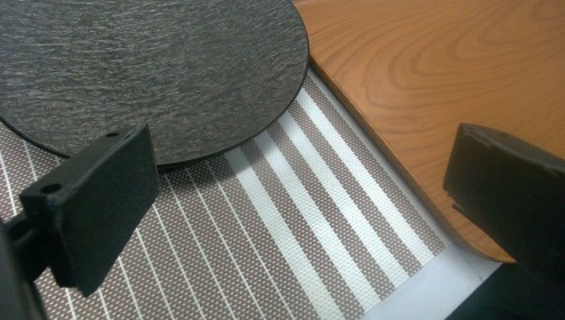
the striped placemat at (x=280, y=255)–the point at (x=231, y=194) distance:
5 cm.
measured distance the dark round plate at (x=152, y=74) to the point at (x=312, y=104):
11 cm.
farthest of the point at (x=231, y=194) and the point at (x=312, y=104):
The point at (x=312, y=104).
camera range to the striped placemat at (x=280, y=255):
16 cm.
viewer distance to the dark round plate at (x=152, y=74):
20 cm.
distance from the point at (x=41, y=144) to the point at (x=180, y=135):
7 cm.
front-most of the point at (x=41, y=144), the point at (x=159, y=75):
The point at (x=41, y=144).
